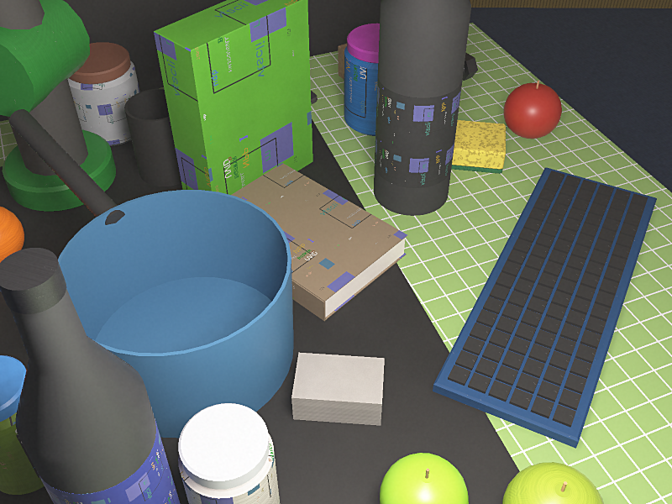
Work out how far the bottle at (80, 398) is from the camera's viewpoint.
~0.414 m
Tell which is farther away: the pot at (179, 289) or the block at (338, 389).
the pot
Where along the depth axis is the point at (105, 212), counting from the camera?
~0.691 m
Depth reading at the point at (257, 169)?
~0.864 m
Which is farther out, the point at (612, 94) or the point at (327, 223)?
the point at (612, 94)
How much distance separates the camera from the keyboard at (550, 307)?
~0.735 m
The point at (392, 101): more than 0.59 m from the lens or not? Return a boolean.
true
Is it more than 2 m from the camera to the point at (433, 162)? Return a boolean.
false
